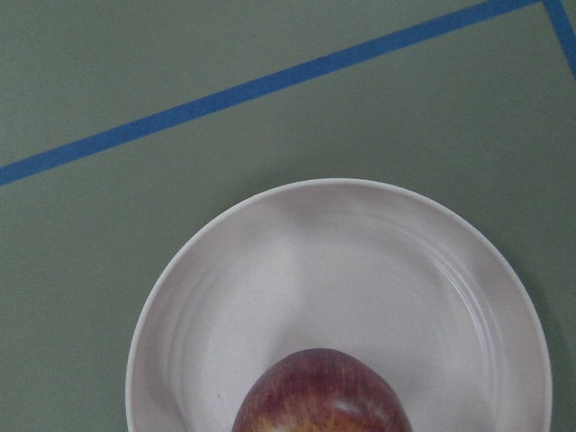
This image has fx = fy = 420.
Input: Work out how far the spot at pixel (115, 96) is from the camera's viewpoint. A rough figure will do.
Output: About 23 centimetres.
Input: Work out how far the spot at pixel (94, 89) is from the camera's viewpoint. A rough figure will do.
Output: About 23 centimetres.
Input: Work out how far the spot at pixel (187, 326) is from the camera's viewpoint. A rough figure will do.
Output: About 21 centimetres.
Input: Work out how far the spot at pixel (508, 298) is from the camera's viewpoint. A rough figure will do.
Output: About 20 centimetres.
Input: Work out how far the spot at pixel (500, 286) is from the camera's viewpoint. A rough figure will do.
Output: About 20 centimetres.
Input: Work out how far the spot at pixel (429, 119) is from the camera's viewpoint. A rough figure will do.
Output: About 23 centimetres.
